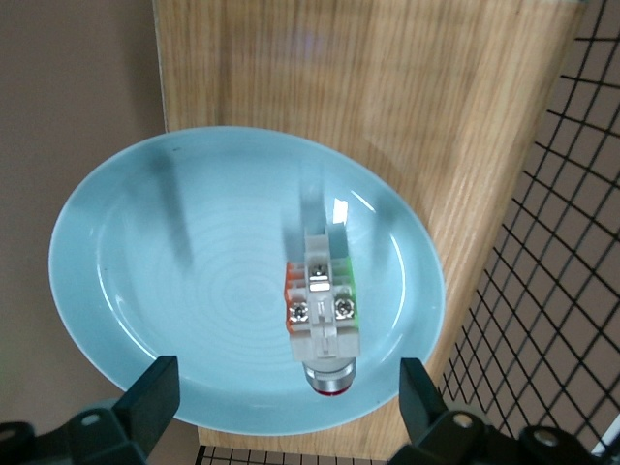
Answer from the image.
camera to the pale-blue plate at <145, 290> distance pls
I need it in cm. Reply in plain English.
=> As far as I can tell, the pale-blue plate at <145, 290> is 19.7 centimetres from the camera.
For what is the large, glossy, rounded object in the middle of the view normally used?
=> It is normally used for serving or holding food.
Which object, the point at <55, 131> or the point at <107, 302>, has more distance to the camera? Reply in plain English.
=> Looking at the point at <55, 131> and the point at <107, 302>, the one further back is the point at <55, 131>.
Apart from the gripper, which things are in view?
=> A light-blue plate, an electrical component, a wooden surface and black wire mesh.
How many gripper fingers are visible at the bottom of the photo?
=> Two gripper fingers are visible.
